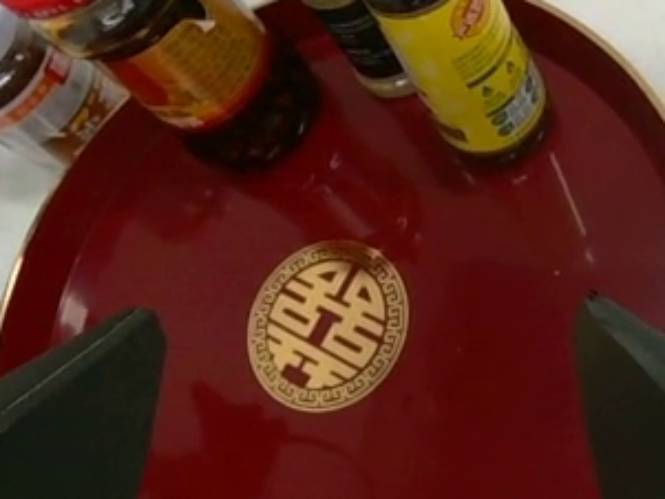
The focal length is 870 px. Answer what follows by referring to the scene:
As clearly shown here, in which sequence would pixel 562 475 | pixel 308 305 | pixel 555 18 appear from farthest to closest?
1. pixel 308 305
2. pixel 555 18
3. pixel 562 475

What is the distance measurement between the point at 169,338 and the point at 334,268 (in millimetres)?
81

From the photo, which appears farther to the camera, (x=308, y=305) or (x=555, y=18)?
(x=308, y=305)

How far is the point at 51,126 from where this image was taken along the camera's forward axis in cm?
40.4

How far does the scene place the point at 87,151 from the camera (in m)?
0.412

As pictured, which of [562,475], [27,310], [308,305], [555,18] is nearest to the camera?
[562,475]

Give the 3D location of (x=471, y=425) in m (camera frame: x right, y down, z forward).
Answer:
(0.050, 0.062, 0.309)

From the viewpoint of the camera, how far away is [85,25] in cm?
29.3

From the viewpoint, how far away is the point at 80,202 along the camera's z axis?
417 mm

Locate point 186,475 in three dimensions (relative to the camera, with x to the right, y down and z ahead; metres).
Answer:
(-0.057, 0.089, 0.354)

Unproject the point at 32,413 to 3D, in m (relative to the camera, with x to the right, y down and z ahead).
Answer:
(-0.034, 0.018, 0.101)

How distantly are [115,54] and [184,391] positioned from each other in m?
0.142

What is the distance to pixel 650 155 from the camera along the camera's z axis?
31.0 cm

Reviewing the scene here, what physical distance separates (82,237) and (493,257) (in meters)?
0.201

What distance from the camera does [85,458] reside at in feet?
0.384

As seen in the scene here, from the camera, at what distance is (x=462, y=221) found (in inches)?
13.31

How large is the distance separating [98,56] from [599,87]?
18.6 centimetres

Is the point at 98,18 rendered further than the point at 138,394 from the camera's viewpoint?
Yes

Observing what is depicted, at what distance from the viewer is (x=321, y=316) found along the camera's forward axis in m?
0.351

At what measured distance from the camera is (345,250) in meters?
0.357

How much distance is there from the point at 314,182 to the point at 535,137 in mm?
99

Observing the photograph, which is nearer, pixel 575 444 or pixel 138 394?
pixel 138 394

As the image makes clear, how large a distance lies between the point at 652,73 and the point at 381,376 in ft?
0.516
